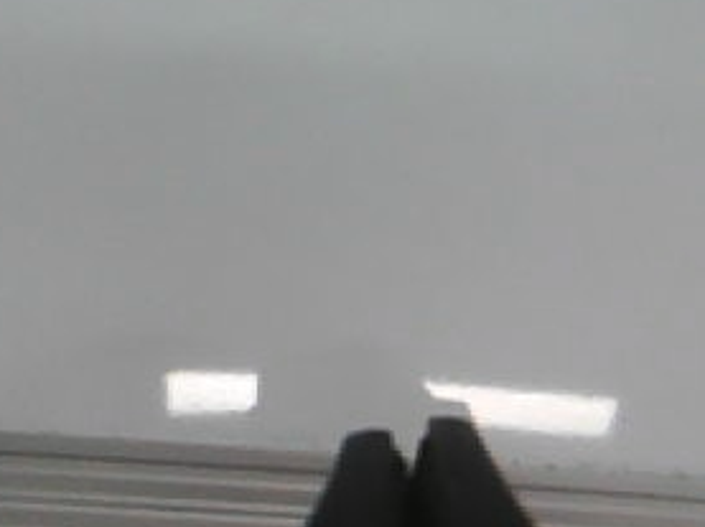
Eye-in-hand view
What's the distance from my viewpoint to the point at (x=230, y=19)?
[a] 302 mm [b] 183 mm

b

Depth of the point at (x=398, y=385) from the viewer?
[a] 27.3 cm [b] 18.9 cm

b

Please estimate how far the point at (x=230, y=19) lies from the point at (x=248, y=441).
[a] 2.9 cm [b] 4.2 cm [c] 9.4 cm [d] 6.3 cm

d

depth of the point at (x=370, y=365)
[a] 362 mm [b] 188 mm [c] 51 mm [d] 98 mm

b

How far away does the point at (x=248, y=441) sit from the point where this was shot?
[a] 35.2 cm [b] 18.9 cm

b

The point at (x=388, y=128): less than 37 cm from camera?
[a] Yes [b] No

a

